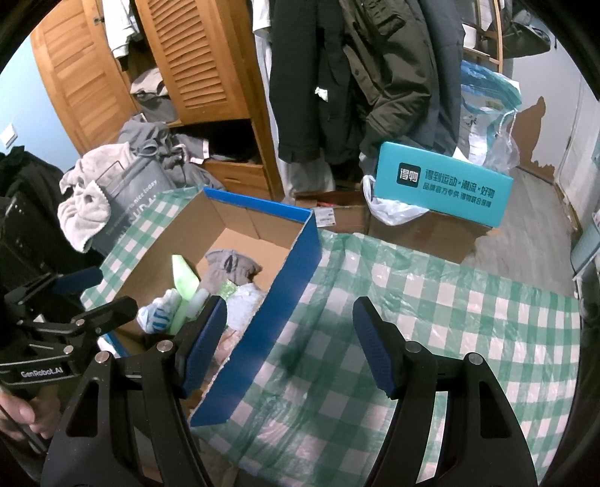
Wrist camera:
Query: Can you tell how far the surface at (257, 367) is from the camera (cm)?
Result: 27.6 cm
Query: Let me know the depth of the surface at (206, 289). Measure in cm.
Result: 32.8 cm
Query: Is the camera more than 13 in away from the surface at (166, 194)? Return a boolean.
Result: true
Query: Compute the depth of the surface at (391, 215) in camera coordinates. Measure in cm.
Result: 50.0 cm
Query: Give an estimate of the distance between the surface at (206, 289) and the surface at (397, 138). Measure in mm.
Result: 487 mm
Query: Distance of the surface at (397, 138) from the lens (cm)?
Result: 43.9 cm
